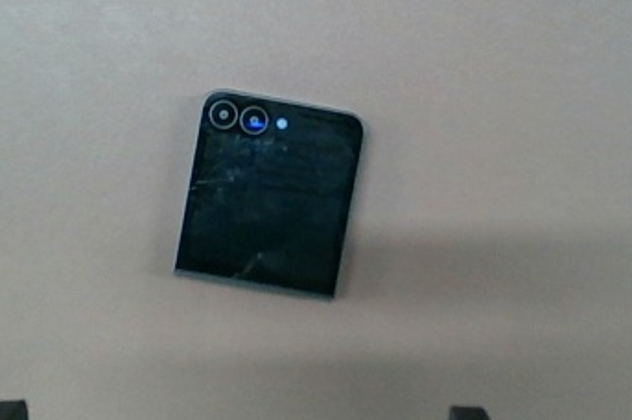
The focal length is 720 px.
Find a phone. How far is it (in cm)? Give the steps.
Pixel: (269, 199)
Endpoints: (255, 282), (285, 102)
Size in pixels = √((285 − 255)² + (282 − 102)²) = 182 px
Actual size ≈ 7.9 cm
Depth = focal length × actual size ÷ size in pixels = 720 × 7.9 ÷ 182 = 31.3 cm
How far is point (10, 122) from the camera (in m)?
0.312
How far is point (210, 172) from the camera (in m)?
0.306
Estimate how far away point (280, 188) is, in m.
0.308
